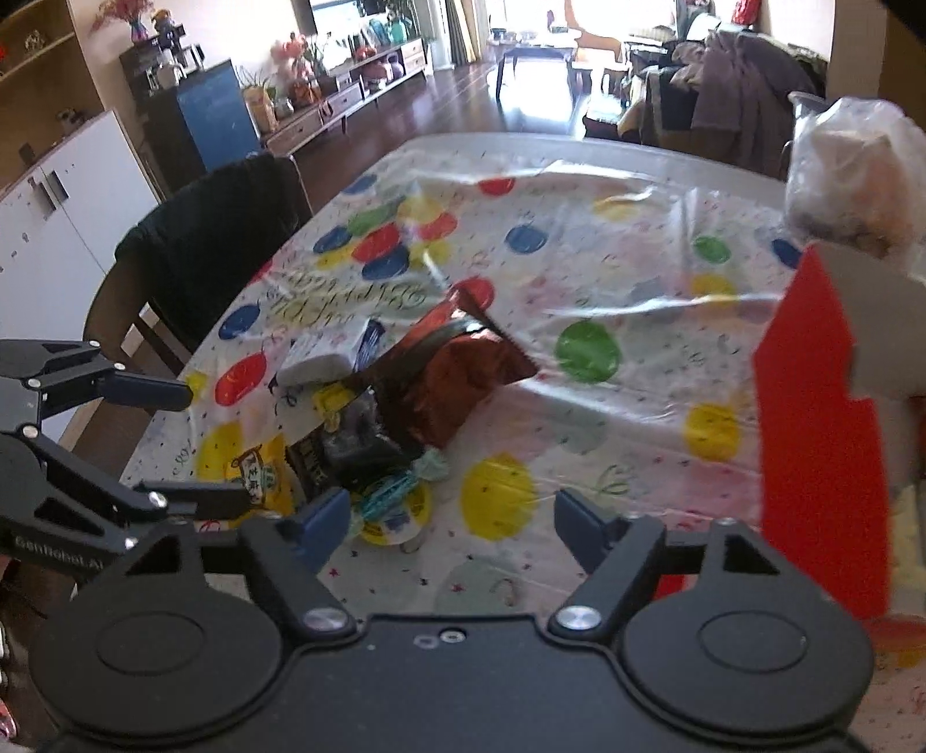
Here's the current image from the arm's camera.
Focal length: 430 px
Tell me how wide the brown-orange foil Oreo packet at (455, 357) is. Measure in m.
0.082 m
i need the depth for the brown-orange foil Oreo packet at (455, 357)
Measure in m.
0.235 m
